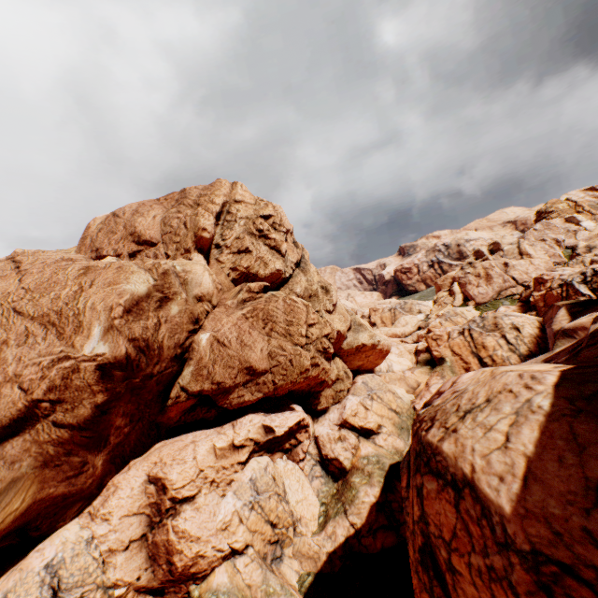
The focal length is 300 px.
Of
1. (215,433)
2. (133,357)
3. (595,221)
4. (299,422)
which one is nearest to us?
(133,357)

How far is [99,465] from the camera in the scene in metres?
17.8

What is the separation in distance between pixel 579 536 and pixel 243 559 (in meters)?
20.5

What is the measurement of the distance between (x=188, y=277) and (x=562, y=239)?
182 ft

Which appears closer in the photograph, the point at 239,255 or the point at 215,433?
the point at 215,433

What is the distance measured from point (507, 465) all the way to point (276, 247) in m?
25.9

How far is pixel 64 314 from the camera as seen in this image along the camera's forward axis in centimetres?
1559

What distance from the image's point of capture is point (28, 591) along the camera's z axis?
14195mm

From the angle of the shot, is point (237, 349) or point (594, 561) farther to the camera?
point (237, 349)

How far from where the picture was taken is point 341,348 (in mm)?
32000

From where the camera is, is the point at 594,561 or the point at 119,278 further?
the point at 119,278

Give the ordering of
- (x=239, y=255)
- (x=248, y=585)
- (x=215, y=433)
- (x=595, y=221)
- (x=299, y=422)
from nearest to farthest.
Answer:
1. (x=248, y=585)
2. (x=215, y=433)
3. (x=299, y=422)
4. (x=239, y=255)
5. (x=595, y=221)

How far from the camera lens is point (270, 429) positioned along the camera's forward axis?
78.8ft

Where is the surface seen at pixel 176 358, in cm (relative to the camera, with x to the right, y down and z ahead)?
(-883, 426, 2148)

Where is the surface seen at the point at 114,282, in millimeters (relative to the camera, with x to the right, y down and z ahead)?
(-10849, -961, 17578)

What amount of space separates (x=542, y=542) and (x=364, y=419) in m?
23.1

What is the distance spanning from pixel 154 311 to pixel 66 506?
11.7 metres

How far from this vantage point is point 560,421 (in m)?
7.35

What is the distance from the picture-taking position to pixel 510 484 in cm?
723

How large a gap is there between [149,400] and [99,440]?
12.7 ft

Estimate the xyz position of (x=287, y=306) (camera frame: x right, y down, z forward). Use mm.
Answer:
(-1024, 696, 26219)

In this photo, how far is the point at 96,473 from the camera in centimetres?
1764

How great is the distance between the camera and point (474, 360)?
110 feet
